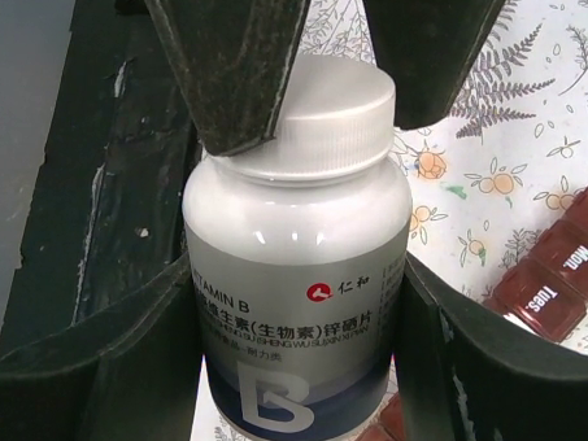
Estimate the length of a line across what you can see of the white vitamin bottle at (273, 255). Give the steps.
True size ≈ 4.7 cm
Endpoints: (191, 268), (407, 235)
Size in the image = sqrt((407 - 191)^2 + (268 - 235)^2) = 219 px
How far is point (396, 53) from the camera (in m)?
0.122
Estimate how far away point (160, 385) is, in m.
0.095
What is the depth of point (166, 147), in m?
0.367
